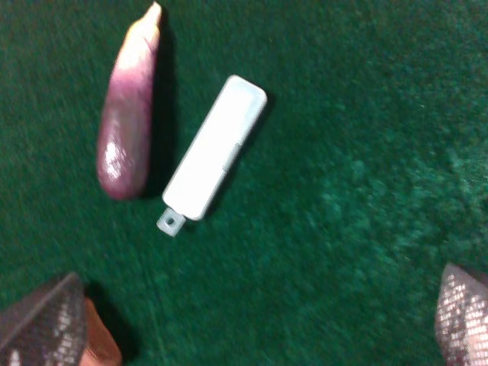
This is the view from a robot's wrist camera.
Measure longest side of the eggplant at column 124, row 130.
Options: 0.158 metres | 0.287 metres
0.158 metres

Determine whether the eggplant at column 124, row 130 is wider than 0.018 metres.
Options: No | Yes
Yes

